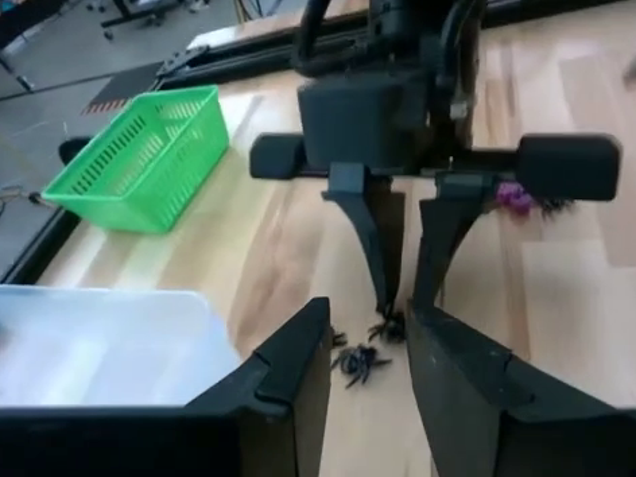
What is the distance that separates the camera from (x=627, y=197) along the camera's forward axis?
0.255 meters

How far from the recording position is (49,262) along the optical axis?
40.9 cm

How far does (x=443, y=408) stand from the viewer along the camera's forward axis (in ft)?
0.258

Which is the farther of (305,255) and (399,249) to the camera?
(305,255)

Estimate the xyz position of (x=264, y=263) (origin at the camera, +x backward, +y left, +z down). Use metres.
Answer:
(-0.318, 0.038, 0.018)

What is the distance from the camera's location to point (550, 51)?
37.2 cm

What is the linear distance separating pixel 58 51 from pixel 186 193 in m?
4.785

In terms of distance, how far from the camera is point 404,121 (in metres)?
0.160

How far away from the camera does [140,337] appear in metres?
0.300

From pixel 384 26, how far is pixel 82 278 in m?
0.320

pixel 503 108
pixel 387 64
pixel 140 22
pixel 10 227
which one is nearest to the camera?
pixel 387 64

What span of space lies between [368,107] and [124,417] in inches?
5.69

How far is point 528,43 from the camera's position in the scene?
39.0 cm

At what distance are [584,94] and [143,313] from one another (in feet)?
1.140

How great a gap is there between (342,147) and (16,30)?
6.042 meters

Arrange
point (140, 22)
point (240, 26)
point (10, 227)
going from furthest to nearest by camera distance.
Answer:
point (140, 22) > point (10, 227) > point (240, 26)

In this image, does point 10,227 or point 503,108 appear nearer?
point 503,108

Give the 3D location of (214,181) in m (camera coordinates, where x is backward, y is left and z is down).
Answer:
(-0.410, 0.096, -0.053)

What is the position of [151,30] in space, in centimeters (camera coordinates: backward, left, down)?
(-367.4, 139.1, -174.1)

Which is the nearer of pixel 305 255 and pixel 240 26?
pixel 305 255

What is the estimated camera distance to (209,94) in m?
0.412

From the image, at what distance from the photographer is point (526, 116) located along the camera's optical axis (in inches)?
12.95

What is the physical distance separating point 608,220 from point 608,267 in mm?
35
